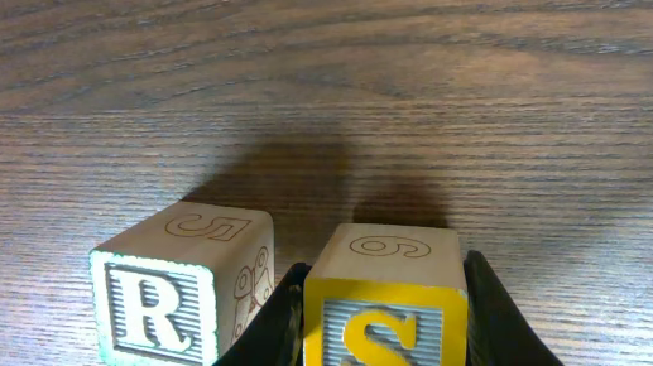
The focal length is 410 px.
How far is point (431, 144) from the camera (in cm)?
10.3
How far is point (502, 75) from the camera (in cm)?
9.7
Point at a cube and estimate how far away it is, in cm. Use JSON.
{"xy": [385, 297], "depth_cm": 7.6}
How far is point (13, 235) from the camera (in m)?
0.13
